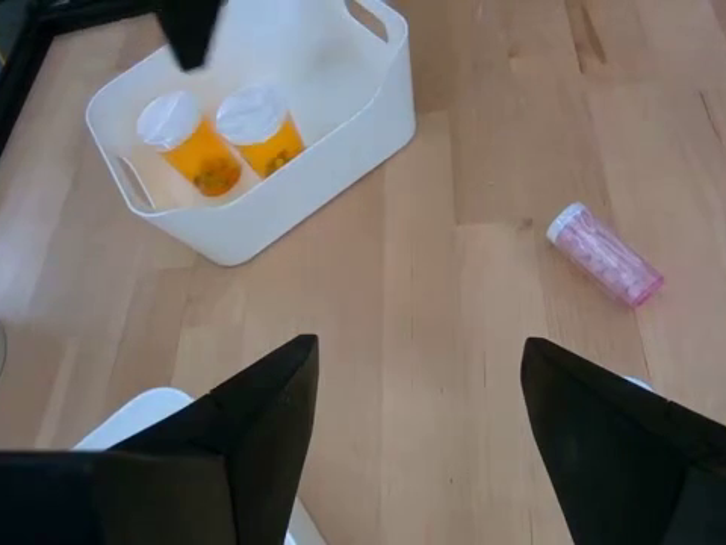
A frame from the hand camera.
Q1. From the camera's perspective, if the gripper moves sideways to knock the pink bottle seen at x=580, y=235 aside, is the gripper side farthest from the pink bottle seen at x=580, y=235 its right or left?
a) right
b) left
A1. b) left

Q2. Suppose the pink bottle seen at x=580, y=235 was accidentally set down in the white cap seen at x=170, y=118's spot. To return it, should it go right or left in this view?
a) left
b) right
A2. b) right

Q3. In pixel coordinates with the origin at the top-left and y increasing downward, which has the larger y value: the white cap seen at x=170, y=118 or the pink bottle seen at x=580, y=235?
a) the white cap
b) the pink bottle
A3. b) the pink bottle

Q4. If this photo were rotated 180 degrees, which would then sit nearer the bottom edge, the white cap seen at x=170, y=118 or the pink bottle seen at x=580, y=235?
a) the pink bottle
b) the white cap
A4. b) the white cap

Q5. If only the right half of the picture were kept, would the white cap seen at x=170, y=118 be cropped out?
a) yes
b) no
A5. a) yes

